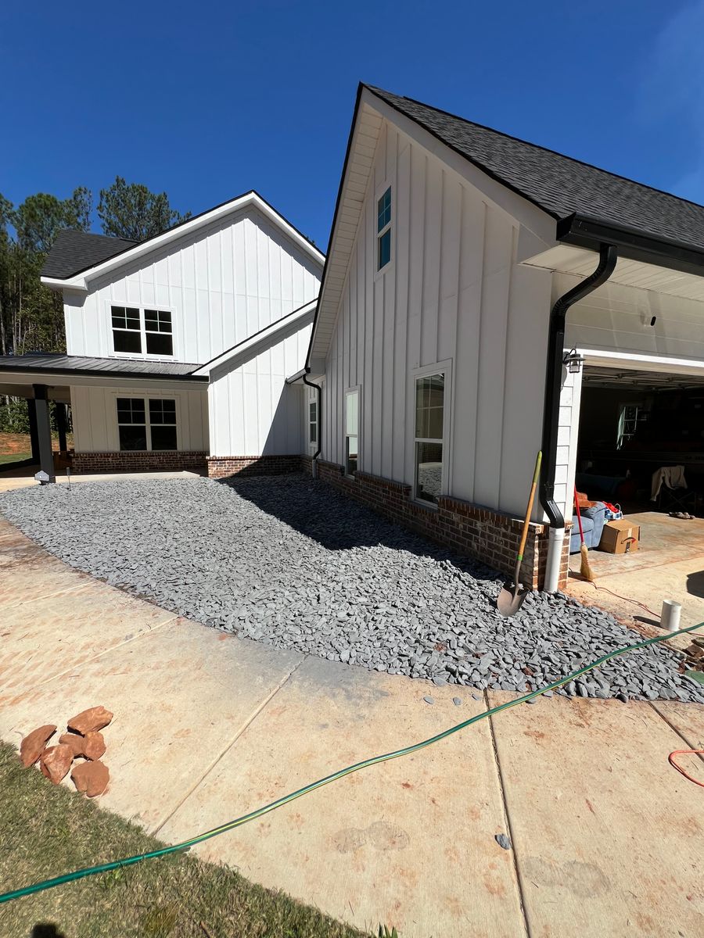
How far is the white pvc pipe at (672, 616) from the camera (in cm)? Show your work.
Opposite edges: (672, 600), (669, 633)
Actual size ≈ 28.7 cm
Apparent size = √((672 - 669)² + (633 - 600)²) = 33 px
Focal length ≈ 410 px
Distance = focal length · actual size / apparent size = 410 · 28.7 / 33 = 356.6 cm
